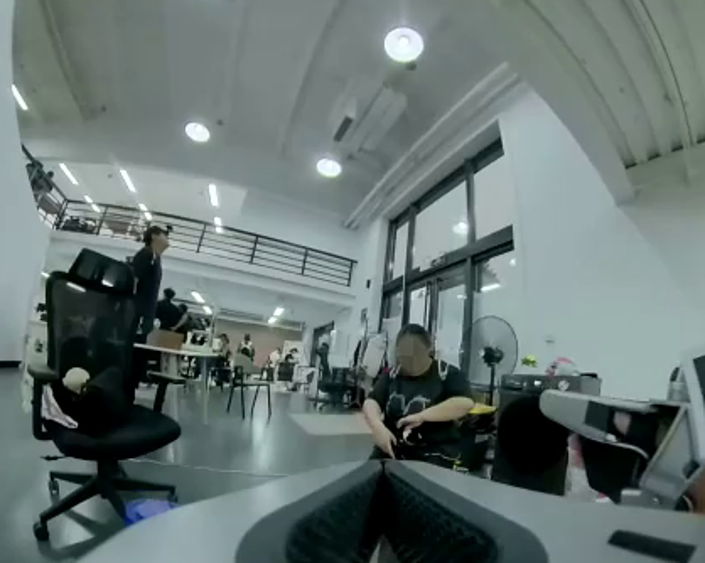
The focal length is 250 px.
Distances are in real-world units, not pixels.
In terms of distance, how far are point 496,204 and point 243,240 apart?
5532 millimetres

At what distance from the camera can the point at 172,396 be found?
142.4 cm

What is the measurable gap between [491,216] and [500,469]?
3434 millimetres

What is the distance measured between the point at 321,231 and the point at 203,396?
5527mm

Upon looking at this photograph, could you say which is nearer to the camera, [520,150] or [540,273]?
[540,273]

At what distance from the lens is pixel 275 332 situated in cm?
739.1

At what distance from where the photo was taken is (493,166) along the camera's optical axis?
3820 millimetres

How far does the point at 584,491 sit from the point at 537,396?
0.659 m

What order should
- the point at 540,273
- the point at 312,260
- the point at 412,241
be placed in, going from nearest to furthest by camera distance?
1. the point at 540,273
2. the point at 412,241
3. the point at 312,260

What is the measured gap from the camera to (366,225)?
7266mm

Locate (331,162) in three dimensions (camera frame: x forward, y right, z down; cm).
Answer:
(554.2, -47.6, -259.4)

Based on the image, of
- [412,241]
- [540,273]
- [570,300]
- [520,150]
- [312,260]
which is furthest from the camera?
[312,260]

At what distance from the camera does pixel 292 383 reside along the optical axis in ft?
22.356

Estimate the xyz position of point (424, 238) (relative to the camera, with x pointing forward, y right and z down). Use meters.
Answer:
(5.206, 1.453, -0.914)

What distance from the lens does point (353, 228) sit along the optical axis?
7.544m

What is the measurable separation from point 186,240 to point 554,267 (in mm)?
7159

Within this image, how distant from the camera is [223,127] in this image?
5568mm

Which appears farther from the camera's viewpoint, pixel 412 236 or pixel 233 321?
pixel 233 321

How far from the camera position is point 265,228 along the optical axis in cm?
661.3

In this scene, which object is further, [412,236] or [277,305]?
[277,305]

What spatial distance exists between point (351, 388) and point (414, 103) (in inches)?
222.04

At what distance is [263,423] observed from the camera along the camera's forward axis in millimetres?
2670

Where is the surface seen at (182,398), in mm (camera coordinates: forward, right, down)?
(3156, -2521, 1588)
